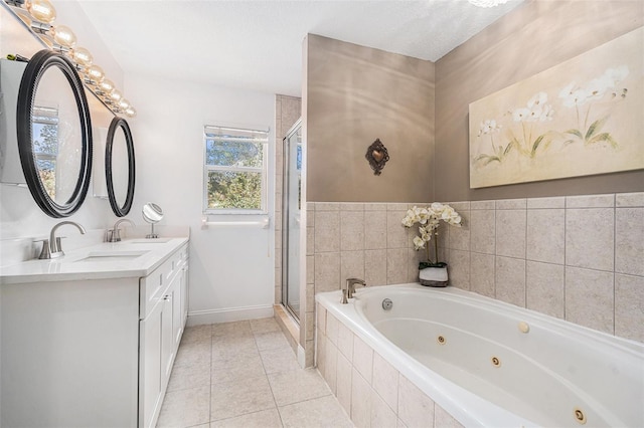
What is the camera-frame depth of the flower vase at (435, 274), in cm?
209.0
